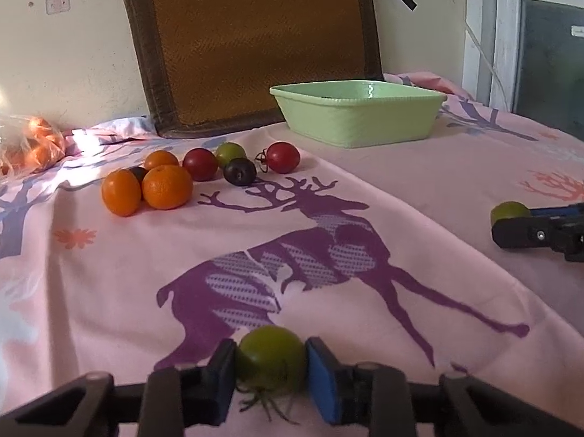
Sweeping a vertical line from the image's left edge toward its right, would it reach the orange at <166, 187> before the green tomato at <271, 355>?
(A) yes (B) no
Answer:
(A) yes
With the origin at the green tomato at <271, 355> and x increasing to the right in the image, is the orange at <166, 187>'s x coordinate negative or positive?
(A) positive (B) negative
Answer:
(B) negative
